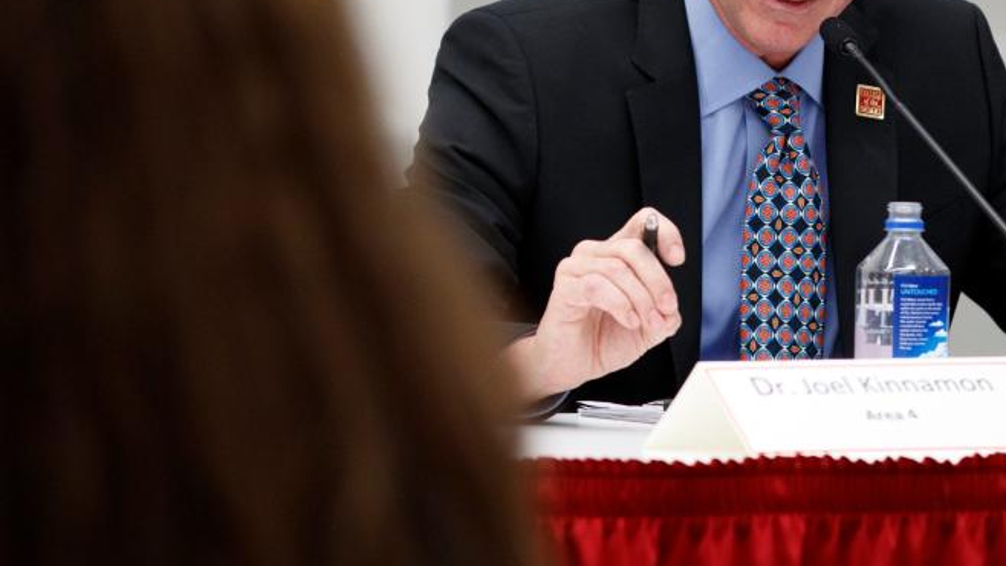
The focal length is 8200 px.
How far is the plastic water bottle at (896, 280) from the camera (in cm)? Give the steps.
Opposite edges: (902, 201), (902, 358)
Actual size ~ 13.3 cm
Size in the image = 358 - 201 = 157 px
Depth = focal length * actual size / size in the image = 8200 * 13.3 / 157 = 694.6 cm
